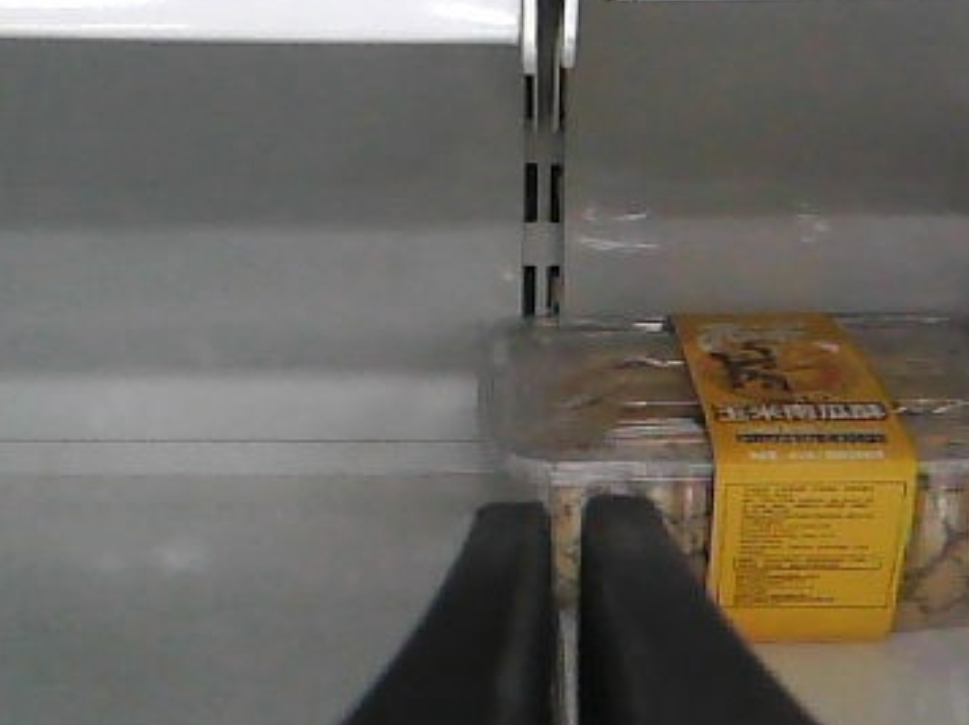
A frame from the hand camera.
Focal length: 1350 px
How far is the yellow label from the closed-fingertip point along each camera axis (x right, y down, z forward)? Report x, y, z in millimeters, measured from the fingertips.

91, 42, 368

